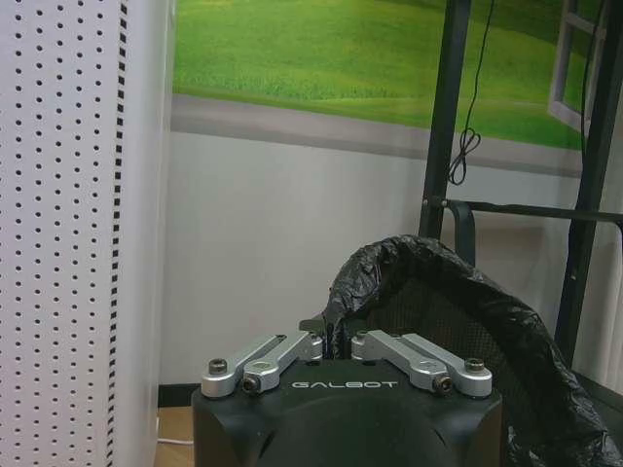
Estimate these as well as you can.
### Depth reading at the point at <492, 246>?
45.4 in

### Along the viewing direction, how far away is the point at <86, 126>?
15.2 in

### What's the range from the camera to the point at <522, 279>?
47.3 in

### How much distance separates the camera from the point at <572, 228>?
43.7 in

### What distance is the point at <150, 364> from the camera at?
20.8 in

